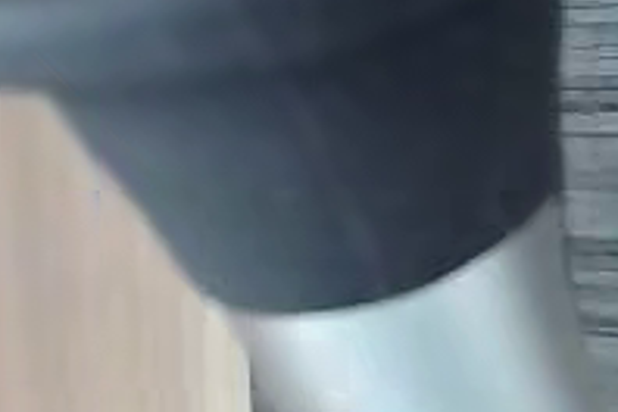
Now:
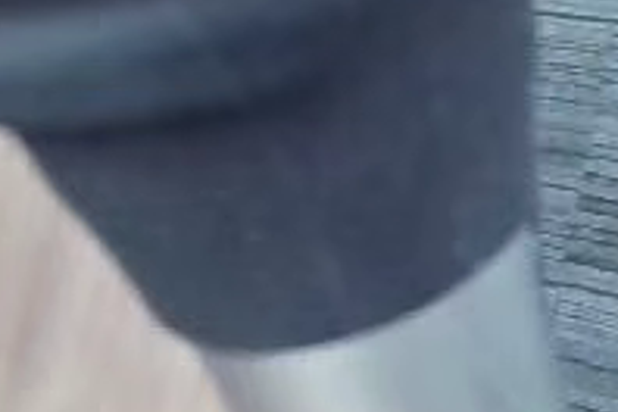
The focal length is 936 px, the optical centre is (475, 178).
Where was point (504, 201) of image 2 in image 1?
on the gripper
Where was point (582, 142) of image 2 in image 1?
hidden
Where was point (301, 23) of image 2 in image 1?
on the gripper
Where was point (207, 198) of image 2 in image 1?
on the gripper
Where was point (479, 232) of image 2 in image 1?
on the gripper
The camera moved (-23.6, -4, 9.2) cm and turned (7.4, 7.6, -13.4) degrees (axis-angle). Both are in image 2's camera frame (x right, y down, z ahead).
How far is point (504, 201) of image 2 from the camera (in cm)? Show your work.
In image 1: it moves with the camera, so can't triangulate
Depth ≈ 6.9 cm
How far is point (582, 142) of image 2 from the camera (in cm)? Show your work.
In image 1: hidden, so can't triangulate
Depth ≈ 60.6 cm
